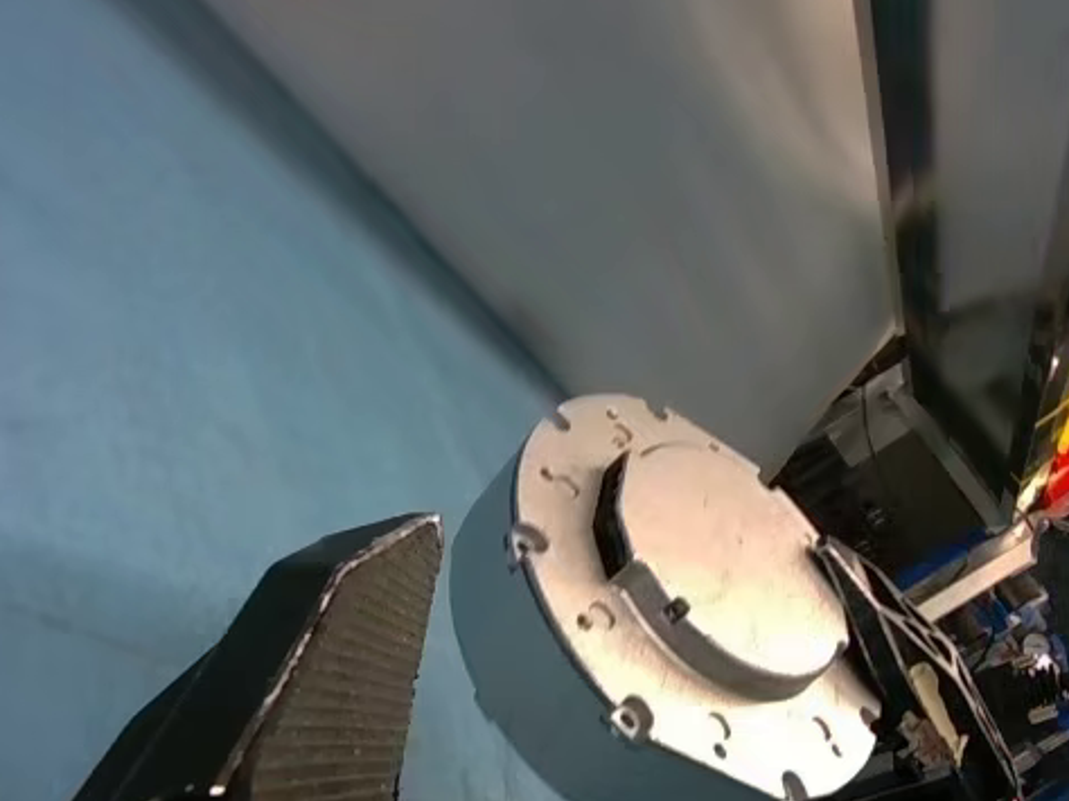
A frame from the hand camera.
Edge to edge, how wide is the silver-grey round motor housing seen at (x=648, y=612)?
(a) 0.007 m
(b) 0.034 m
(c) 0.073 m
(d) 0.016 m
(c) 0.073 m
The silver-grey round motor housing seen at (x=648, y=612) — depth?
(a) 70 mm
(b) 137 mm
(b) 137 mm
